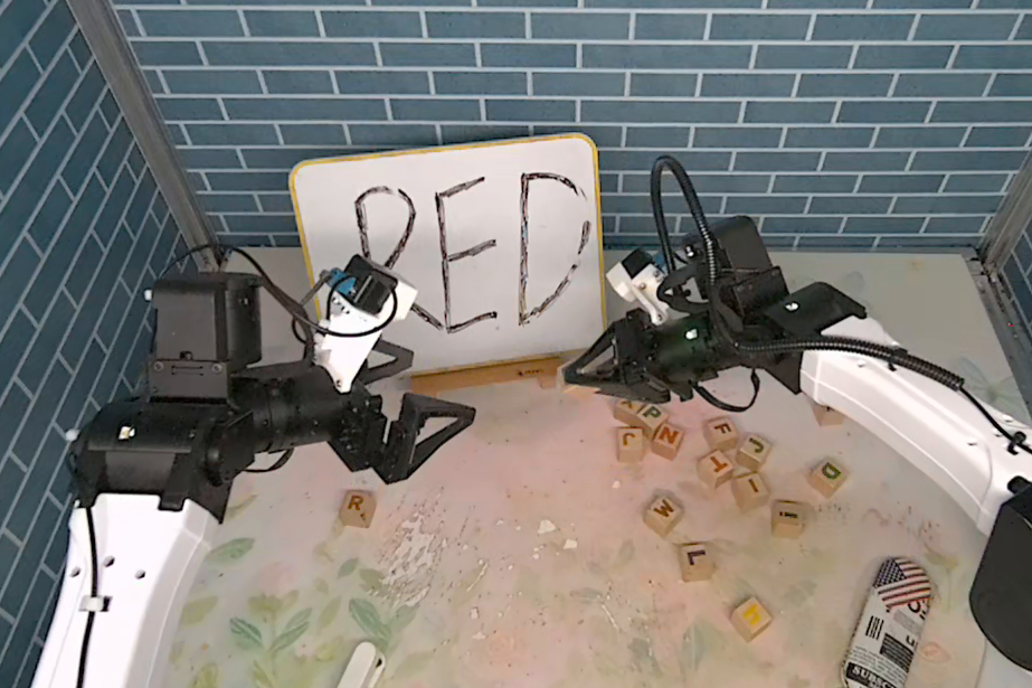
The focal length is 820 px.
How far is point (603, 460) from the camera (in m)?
1.014
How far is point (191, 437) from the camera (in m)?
0.469
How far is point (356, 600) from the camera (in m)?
0.902
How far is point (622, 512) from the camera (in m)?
0.975
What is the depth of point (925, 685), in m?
0.842
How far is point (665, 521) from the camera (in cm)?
93.6
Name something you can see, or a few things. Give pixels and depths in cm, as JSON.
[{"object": "wooden block red R", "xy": [356, 507], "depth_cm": 93.8}, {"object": "wooden block brown I", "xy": [749, 489], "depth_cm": 96.0}, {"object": "wooden block purple L", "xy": [697, 561], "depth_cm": 89.5}, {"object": "wooden block green letter", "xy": [825, 477], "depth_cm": 97.0}, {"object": "wooden block brown W", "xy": [663, 509], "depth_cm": 93.8}, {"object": "wooden block yellow letter", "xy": [749, 618], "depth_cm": 85.7}]
